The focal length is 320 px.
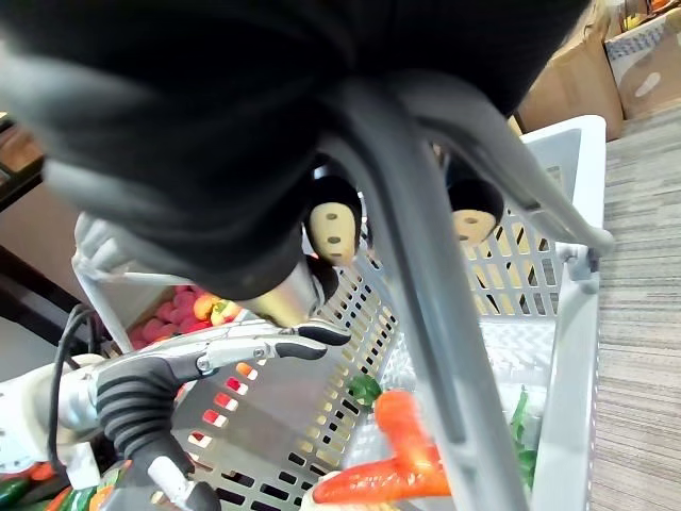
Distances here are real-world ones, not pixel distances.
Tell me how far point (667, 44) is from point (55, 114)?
4.824ft

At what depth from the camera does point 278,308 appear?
9.3 centimetres

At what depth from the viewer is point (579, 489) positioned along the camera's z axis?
114 millimetres

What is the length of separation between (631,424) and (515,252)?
0.573 m

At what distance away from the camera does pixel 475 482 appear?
0.062m

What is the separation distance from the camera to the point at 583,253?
136 mm

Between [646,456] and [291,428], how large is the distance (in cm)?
65.1

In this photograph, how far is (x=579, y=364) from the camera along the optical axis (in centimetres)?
13.6

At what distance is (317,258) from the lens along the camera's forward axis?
102 mm

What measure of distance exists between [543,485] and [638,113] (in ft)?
4.709

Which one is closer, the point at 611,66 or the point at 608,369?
the point at 608,369

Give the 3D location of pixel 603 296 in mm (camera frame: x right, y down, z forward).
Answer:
(652, 69, 769)

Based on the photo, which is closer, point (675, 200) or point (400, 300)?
point (400, 300)

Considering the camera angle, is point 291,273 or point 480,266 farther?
point 480,266

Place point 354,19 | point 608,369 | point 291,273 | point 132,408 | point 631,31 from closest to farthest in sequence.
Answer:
1. point 354,19
2. point 291,273
3. point 132,408
4. point 608,369
5. point 631,31

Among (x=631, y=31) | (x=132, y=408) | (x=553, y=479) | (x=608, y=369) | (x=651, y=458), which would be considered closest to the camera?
(x=553, y=479)

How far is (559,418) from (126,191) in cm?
16.1

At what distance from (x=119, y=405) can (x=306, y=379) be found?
6.24 inches

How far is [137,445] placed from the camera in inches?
8.55

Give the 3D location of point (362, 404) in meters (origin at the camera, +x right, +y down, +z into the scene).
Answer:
(0.033, 0.152, 0.359)

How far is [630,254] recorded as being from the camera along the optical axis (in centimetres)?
79.9

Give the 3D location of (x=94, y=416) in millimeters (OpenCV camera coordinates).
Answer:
(-180, 112, 241)

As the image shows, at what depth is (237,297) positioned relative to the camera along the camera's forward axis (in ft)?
0.271
